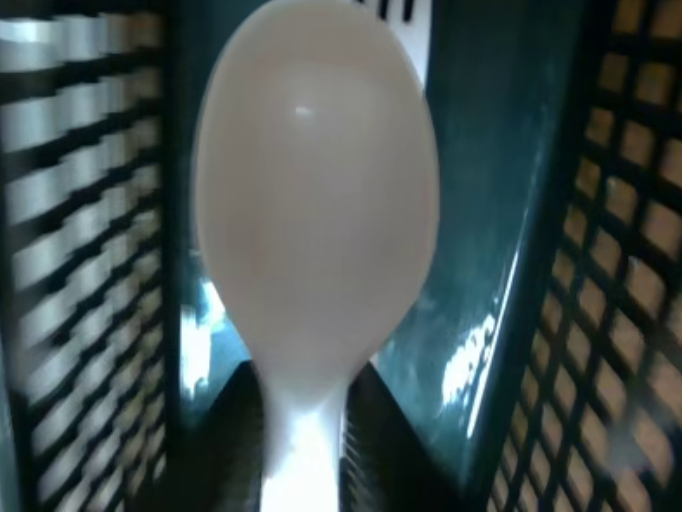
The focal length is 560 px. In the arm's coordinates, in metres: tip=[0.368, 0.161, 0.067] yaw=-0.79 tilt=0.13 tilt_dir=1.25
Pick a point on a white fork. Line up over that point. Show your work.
White fork: pixel (412, 30)
Spot straight below the gripper: (301, 395)
Offset right in the picture: about 0.022 m
Offset up in the picture: about 0.060 m
Picture right, in the arm's axes = (cos(yaw), sin(yaw)) = (cos(-0.79), sin(-0.79)) = (0.704, -0.710)
Picture up, in the arm's axes = (-sin(yaw), cos(yaw)) = (0.710, 0.704)
Move = offset right * picture right + offset up * picture up = 0.022 * (0.704, -0.710) + 0.060 * (0.710, 0.704) = (0.058, 0.027) m
New position = tip + move = (0.368, 0.161) + (0.058, 0.027) = (0.426, 0.188) m
Length of the move = sqrt(0.058^2 + 0.027^2) = 0.064 m
Lined up before moving (within 0.02 m)? 0.064 >= 0.02, so no
